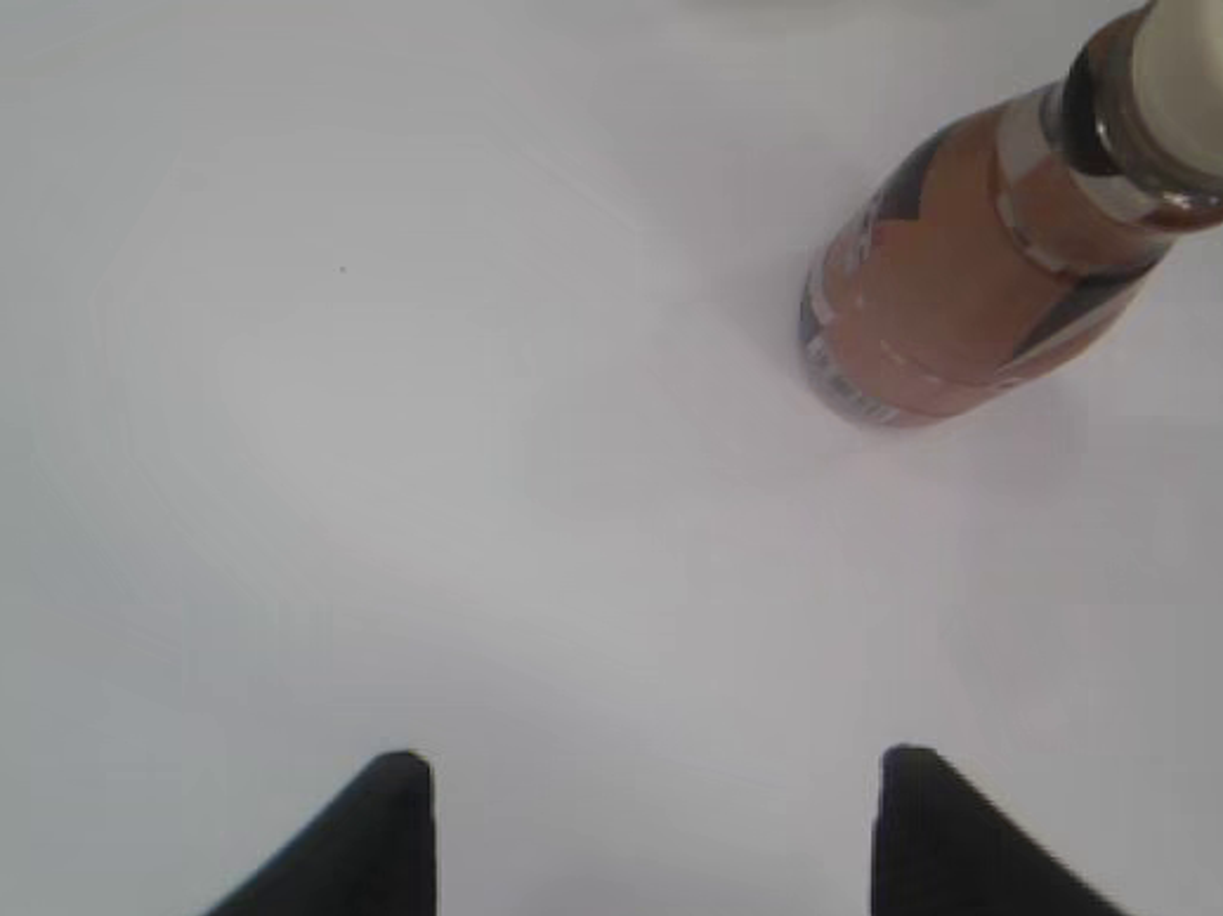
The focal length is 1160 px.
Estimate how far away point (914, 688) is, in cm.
30.9
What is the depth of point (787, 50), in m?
0.321
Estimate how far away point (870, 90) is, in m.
0.323
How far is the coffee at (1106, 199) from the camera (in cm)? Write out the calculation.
Physical size: about 3.9 cm
Edge pixels: (1020, 96), (1159, 263)
Size in the image = sqrt((1159 - 1020)^2 + (263 - 96)^2) = 217 px
Depth = focal length * physical size / size in the image = 1160 * 3.9 / 217 = 20.8 cm
